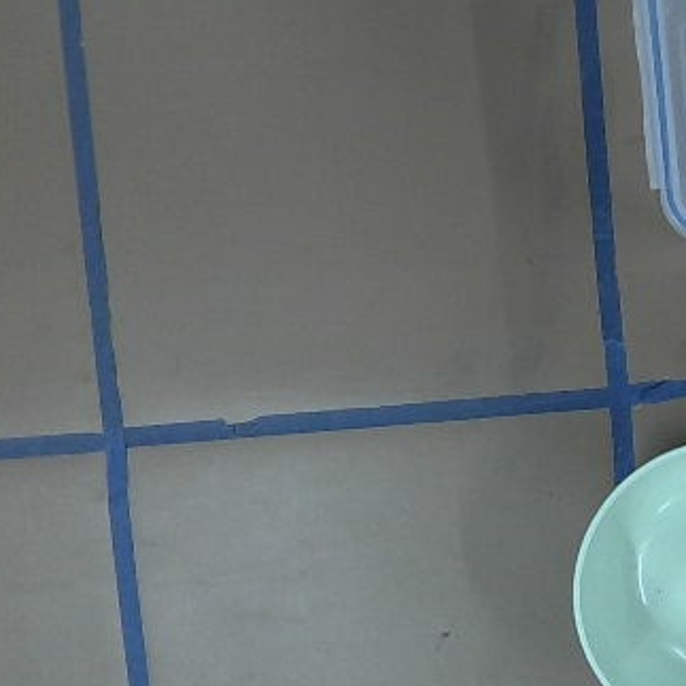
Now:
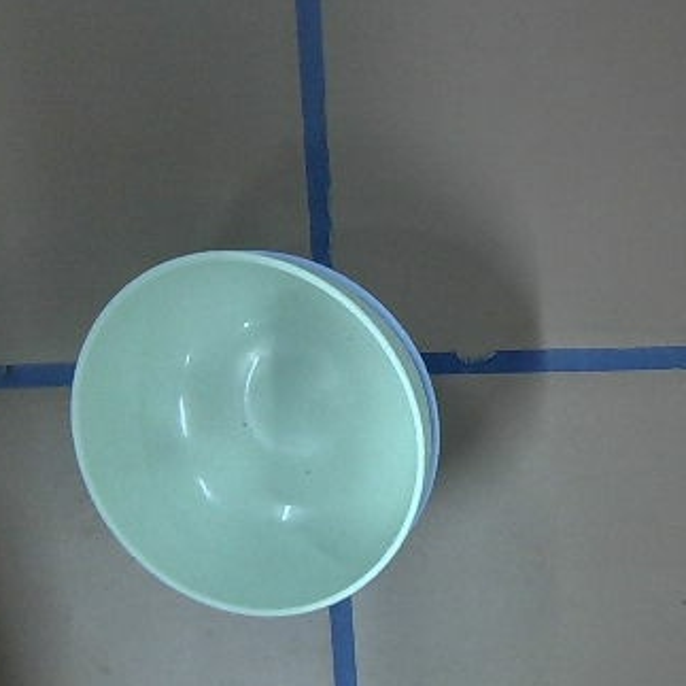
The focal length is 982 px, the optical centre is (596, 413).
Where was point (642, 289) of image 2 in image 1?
[384, 356]
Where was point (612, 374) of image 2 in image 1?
[364, 432]
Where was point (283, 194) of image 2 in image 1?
[70, 293]
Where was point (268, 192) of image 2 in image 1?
[58, 292]
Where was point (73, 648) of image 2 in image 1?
out of view
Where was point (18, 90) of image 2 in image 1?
out of view
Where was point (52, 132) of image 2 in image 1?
out of view
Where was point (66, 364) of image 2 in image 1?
out of view
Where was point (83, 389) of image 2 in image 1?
out of view
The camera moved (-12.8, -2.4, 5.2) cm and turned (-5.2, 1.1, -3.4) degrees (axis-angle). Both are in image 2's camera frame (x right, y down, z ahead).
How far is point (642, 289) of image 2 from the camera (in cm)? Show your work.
Match in image 1: (384, 356)
Lens distortion: small
Corrected for the turn = (384, 356) rotated by (5.2, -1.1, 3.4) degrees = (368, 252)
Disparity in x = 368 - 642 = -274 px
Pixels from centre = 368 - 596 = -228 px
Depth = (focal length · move right - pixels from centre · move ahead) / disparity = (982 · (-12.8) - (-228) · 5.2) / (-274) = (-12569.6 - (-1185.6)) / (-274) = -11384 / (-274) = 41.5 cm
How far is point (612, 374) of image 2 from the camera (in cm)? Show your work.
Match in image 1: (364, 432)
Lens distortion: small
Corrected for the turn = (364, 432) rotated by (5.2, -1.1, 3.4) degrees = (345, 328)
Disparity in x = 345 - 612 = -267 px
Pixels from centre = 345 - 596 = -251 px
Depth = (focal length · move right - pixels from centre · move ahead) / disparity = (982 · (-12.8) - (-251) · 5.2) / (-267) = (-12569.6 - (-1305.2)) / (-267) = -11264.4 / (-267) = 42.2 cm
